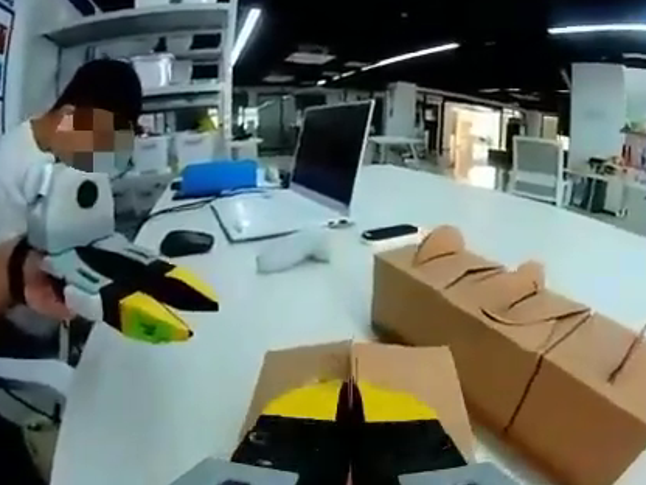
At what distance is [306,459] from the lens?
2.53 inches

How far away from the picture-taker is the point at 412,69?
16.342 ft

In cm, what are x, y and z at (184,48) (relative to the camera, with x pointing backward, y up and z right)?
(-275.4, 197.0, -148.4)

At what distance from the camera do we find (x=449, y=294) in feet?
0.781

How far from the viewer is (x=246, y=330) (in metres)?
0.337

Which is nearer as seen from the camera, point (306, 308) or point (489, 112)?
point (306, 308)

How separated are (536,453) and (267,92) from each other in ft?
19.266

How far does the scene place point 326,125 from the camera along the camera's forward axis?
76.8 cm

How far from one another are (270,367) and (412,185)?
1070mm

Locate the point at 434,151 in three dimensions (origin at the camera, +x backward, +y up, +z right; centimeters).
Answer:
(-523.5, 155.2, 188.6)

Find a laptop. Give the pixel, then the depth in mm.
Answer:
(312, 165), 819 mm

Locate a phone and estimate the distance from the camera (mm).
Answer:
(390, 232), 601 mm

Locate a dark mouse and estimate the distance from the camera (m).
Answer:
(179, 243), 0.525 m

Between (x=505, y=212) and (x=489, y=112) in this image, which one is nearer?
(x=505, y=212)

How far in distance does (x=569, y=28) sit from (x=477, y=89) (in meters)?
2.290

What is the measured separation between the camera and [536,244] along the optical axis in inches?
22.30

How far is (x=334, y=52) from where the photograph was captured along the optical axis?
15.499 ft

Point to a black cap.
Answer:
(107, 86)

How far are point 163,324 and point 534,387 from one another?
0.237 meters

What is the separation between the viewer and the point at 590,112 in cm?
313.4

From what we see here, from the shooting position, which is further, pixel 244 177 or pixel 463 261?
pixel 244 177
